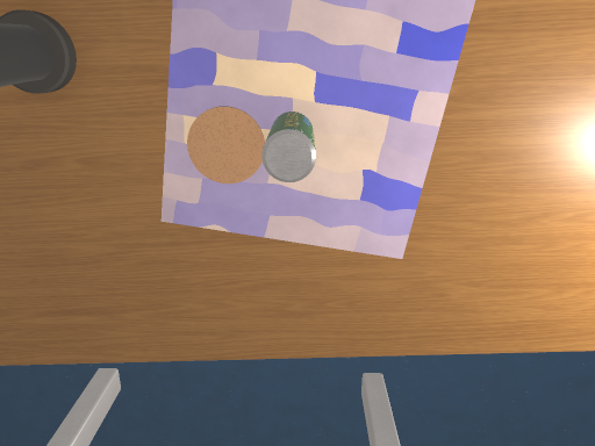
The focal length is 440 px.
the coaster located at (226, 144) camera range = 0.555 metres
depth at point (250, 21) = 0.505 metres
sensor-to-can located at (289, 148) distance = 0.424 metres
